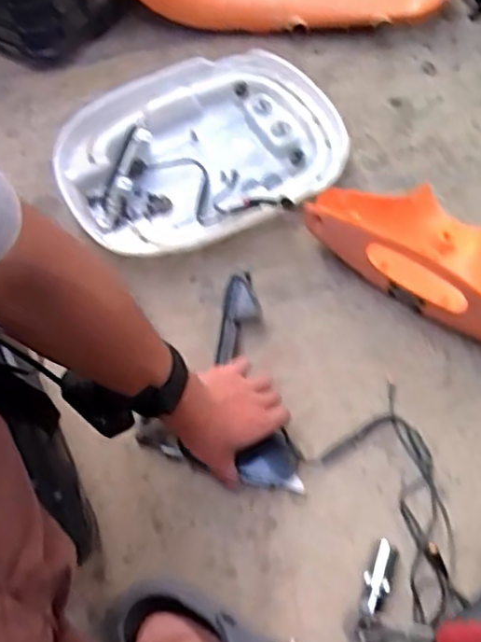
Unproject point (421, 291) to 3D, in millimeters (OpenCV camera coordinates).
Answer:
(199, -32, 695)

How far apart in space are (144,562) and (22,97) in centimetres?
62.1

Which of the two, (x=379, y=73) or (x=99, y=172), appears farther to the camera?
(x=379, y=73)

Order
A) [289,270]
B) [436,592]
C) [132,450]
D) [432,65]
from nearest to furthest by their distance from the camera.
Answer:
[436,592]
[132,450]
[289,270]
[432,65]

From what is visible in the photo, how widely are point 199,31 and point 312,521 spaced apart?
0.66m

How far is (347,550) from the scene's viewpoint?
2.126 ft

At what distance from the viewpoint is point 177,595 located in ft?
2.05

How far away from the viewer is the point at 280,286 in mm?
774

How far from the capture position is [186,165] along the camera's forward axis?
31.82 inches

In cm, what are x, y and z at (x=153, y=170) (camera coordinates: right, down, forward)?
(-10.8, -18.9, 81.0)

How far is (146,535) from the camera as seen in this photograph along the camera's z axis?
0.67 metres

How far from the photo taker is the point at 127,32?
93.7cm

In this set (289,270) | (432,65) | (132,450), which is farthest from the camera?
(432,65)

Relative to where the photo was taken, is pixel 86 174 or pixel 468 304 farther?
pixel 86 174

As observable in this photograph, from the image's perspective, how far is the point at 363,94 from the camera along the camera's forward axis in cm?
87.6

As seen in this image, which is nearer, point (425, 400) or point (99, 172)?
point (425, 400)

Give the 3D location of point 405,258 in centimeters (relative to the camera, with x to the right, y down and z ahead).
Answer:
(17.6, -6.7, 67.8)

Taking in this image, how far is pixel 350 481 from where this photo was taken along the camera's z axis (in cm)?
67.9

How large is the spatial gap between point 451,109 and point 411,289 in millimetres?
325

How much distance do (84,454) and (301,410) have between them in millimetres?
234

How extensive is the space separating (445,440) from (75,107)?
635 mm

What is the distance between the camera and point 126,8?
929 mm

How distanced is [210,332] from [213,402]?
0.527ft
